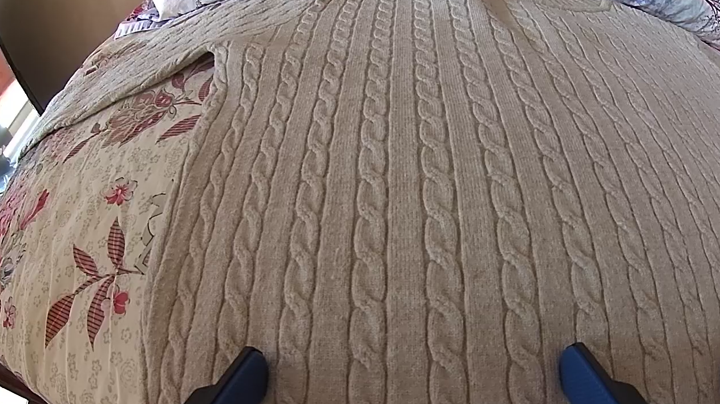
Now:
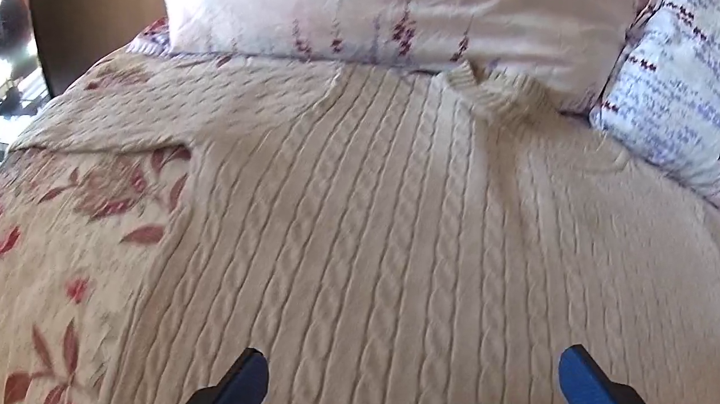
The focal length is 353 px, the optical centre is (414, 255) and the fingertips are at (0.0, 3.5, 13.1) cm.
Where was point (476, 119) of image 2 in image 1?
out of view
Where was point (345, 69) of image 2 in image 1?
out of view
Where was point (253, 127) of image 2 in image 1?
[265, 27]
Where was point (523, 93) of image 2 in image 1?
out of view
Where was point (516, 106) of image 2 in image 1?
out of view
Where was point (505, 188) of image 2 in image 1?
[506, 21]
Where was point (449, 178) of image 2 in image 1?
[454, 20]
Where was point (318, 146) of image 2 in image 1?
[329, 24]
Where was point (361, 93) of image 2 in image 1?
out of view
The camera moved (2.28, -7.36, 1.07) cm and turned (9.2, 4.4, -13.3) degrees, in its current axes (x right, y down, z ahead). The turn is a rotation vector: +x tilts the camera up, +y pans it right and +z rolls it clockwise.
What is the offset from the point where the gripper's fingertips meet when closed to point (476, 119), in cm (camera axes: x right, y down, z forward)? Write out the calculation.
Same point in image 1: out of view, so can't triangulate
Estimated depth ≈ 26.0 cm
Right of the camera ≈ 4.8 cm
Down from the camera ≈ -10.7 cm
From the fingertips = (right, down, depth) − fingertips = (4.8, -10.7, 26.0) − (0.0, 3.5, 13.1) = (4.8, -14.2, 12.9) cm
Is that point where the fingertips would close? no
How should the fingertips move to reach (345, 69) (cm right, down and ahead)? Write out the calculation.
Same point in image 1: out of view, so can't triangulate
Estimated depth ≈ 28.0 cm
Right of the camera ≈ -6.2 cm
Down from the camera ≈ -16.6 cm
From the fingertips = (right, down, depth) − fingertips = (-6.2, -16.6, 28.0) − (0.0, 3.5, 13.1) = (-6.2, -20.1, 14.9) cm
Is that point where the fingertips would close? no
